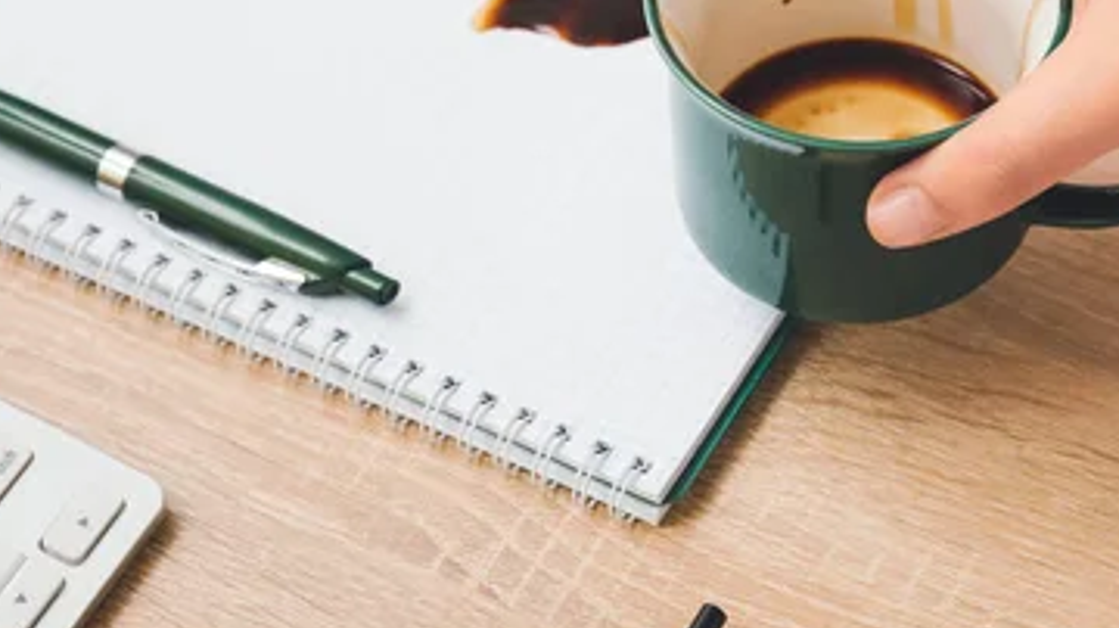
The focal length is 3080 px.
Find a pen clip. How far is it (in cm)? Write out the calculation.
Pixel: (231, 262)
Opposite edges: (138, 219), (306, 284)
Span in pixels = sqrt((306 - 138)^2 + (284 - 219)^2) = 180 px
Actual span: about 3.8 cm
Distance from the camera = focal length * actual span / span in pixels = 3080 * 3.8 / 180 = 65.0 cm
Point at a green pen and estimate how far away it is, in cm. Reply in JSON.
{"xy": [138, 178], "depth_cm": 66.9}
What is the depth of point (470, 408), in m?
0.64
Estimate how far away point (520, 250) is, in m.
0.67
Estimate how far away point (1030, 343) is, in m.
0.66
